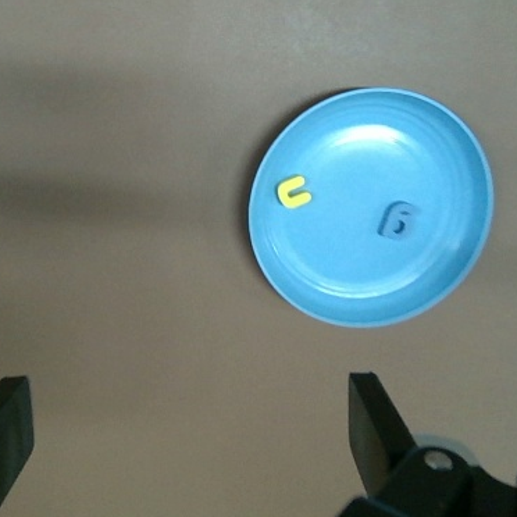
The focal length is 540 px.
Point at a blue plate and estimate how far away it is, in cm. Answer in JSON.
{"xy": [370, 204], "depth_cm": 44.3}
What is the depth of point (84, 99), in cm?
41.3
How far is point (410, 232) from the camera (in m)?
0.449
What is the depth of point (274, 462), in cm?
50.2
